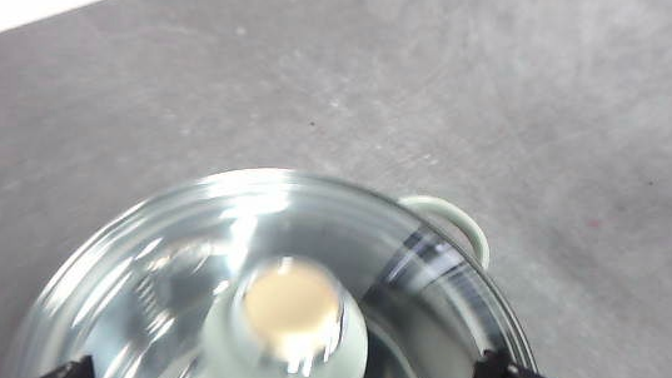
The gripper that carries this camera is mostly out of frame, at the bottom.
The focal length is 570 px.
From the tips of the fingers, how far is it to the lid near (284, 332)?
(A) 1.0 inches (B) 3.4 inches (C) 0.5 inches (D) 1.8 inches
(B) 3.4 inches

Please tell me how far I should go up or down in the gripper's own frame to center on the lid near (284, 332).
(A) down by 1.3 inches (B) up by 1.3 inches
(A) down by 1.3 inches

